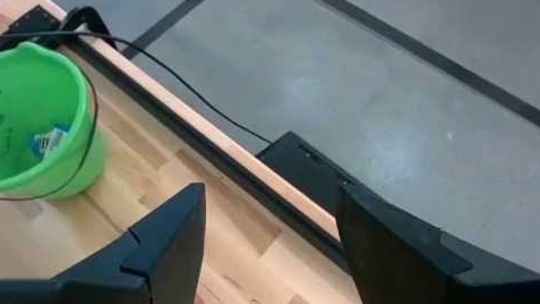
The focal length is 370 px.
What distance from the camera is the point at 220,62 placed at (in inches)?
62.28

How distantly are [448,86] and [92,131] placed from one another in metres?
1.485

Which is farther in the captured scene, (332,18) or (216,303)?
(332,18)

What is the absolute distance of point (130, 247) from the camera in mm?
66

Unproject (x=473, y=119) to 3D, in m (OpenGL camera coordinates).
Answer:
(0.787, 0.126, -1.469)

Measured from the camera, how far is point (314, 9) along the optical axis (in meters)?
1.710

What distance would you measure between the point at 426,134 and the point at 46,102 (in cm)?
132.8

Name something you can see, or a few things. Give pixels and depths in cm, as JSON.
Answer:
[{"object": "green cup", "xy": [11, 127], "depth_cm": 44.0}]

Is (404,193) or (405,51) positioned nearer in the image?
(404,193)

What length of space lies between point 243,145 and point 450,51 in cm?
97.9

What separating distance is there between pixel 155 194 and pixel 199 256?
0.388 metres

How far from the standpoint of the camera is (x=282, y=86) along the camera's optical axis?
1.531m

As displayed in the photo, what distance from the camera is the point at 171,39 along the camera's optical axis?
1643 mm

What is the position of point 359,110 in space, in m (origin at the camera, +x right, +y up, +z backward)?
(0.352, 0.165, -1.484)

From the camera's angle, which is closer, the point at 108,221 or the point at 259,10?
the point at 108,221

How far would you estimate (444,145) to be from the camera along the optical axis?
142.1 cm

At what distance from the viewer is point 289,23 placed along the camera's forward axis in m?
1.677

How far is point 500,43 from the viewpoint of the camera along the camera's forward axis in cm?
162.7
